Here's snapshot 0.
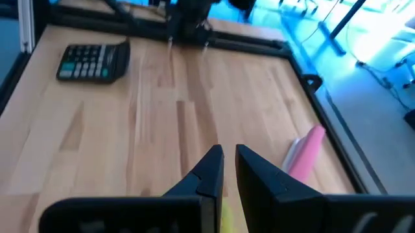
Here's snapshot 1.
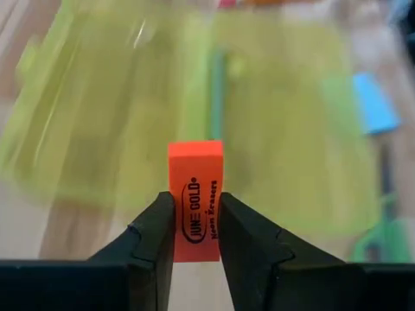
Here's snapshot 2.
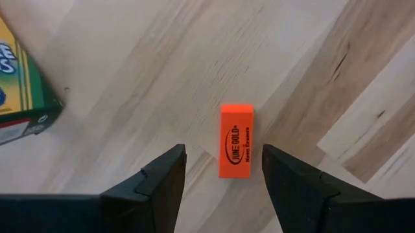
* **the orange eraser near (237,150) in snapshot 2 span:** 45 mm.
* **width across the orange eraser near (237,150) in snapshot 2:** 19 mm.
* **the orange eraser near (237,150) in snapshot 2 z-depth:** 126 mm.
